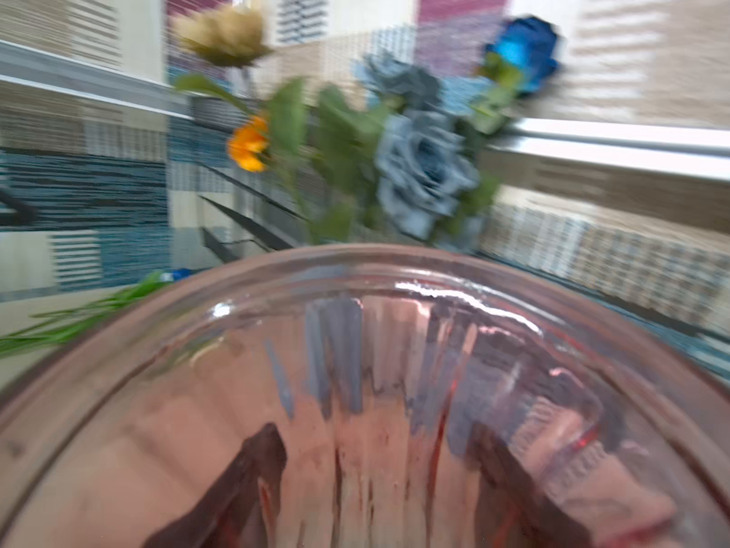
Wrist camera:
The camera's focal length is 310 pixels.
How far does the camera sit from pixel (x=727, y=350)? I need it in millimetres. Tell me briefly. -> It's about 257 mm away.
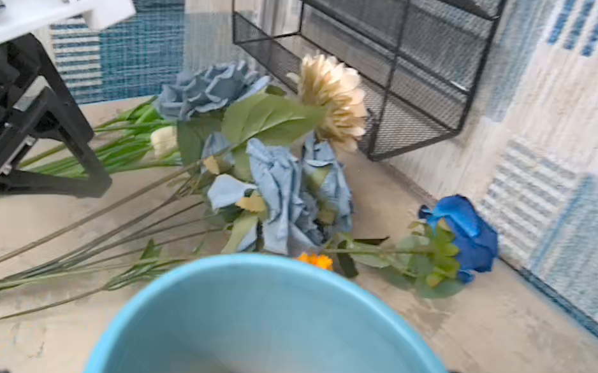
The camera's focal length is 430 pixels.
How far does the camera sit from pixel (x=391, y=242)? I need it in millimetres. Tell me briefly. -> It's about 470 mm away.
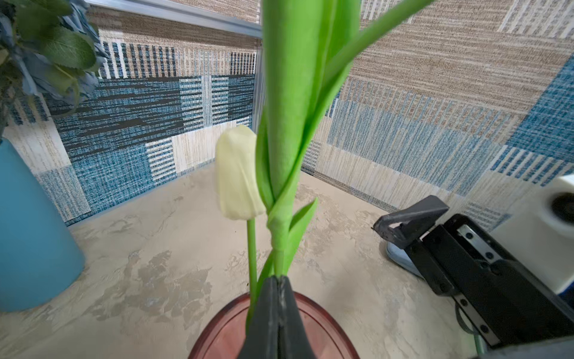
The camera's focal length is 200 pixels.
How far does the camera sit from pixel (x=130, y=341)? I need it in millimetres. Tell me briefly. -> It's about 275 mm away.
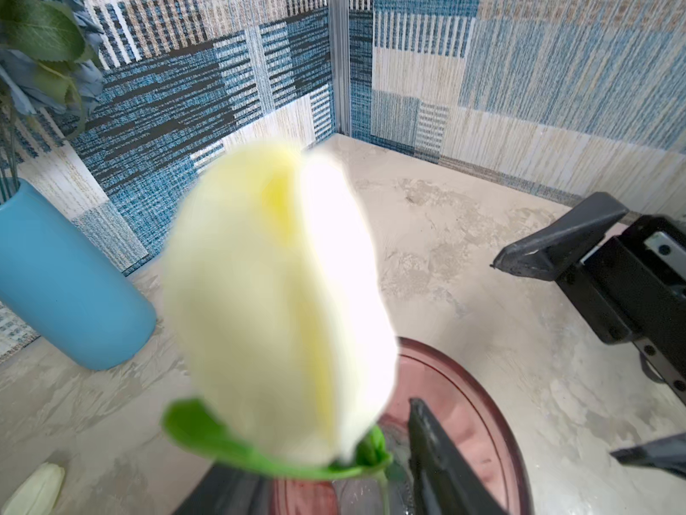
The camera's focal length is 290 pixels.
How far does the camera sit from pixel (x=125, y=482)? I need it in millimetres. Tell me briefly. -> It's about 294 mm away.
